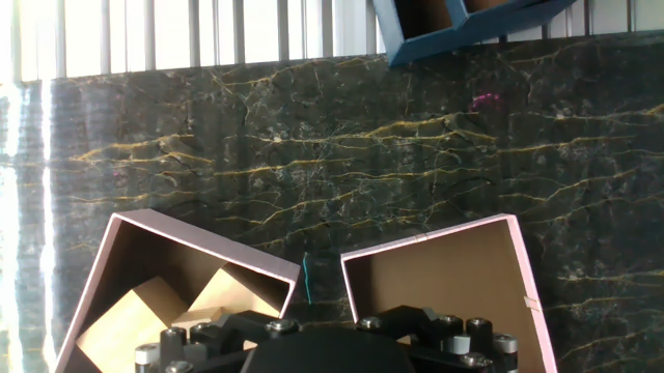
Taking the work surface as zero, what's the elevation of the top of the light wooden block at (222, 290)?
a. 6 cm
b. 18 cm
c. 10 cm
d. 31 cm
a. 6 cm
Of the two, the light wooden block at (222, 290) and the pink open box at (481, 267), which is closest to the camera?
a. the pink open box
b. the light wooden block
b. the light wooden block
